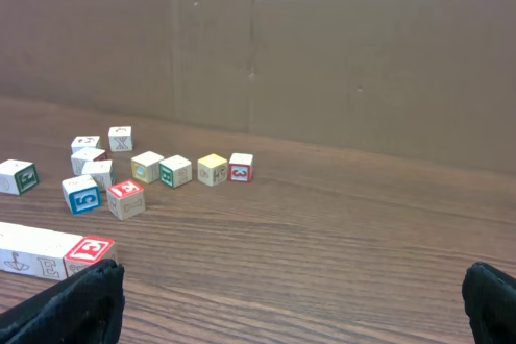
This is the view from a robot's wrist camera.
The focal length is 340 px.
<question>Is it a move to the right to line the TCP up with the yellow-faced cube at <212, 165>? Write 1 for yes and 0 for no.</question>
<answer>0</answer>
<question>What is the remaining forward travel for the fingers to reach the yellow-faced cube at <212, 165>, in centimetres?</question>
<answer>33.7 cm</answer>
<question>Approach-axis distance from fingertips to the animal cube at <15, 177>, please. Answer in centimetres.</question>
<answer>27.1 cm</answer>
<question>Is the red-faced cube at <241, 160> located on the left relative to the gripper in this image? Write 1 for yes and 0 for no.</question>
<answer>1</answer>
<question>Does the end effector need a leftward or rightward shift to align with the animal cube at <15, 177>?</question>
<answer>left</answer>
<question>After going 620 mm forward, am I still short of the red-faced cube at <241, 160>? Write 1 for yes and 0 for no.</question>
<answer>0</answer>
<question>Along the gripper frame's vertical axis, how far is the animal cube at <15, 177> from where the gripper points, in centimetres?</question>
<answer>down 11.6 cm</answer>
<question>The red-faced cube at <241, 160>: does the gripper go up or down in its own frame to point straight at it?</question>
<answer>down</answer>
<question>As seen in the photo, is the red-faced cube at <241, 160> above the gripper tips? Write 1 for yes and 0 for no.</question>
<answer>1</answer>
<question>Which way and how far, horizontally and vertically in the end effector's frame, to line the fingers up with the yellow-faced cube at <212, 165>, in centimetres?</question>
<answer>left 12.5 cm; down 13.1 cm</answer>
